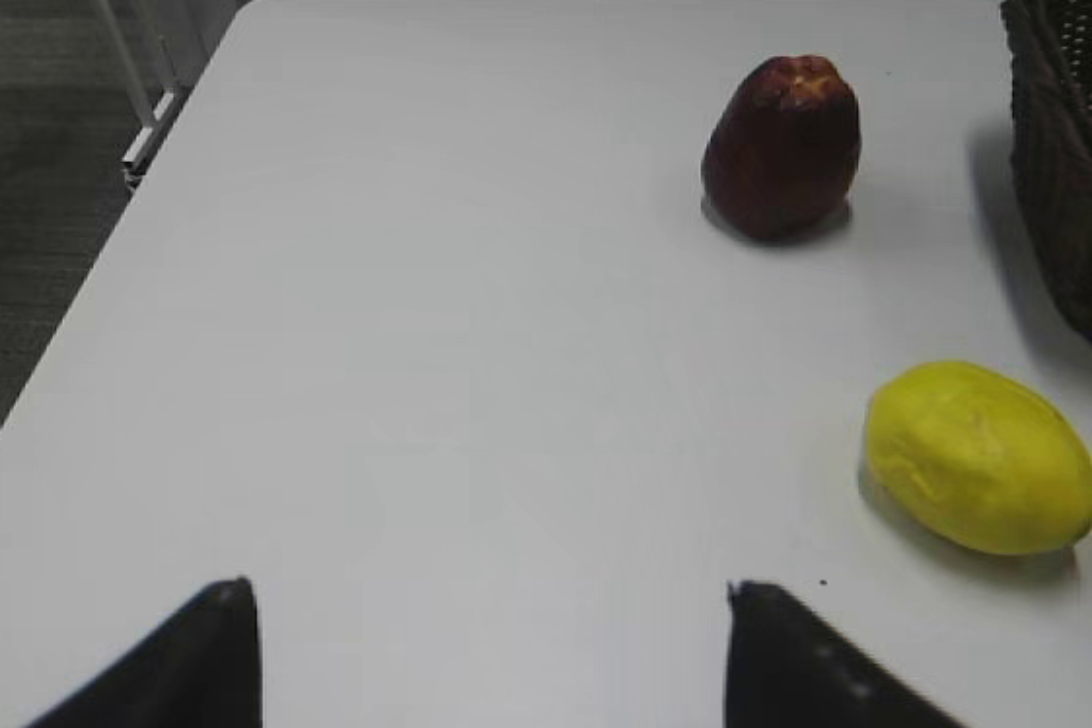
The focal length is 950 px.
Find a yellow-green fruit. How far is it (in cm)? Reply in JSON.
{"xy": [980, 458], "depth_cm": 39.0}
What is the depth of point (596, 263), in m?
0.541
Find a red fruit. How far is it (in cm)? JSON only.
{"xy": [783, 146], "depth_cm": 50.5}
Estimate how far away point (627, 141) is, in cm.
60.8
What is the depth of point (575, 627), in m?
0.407
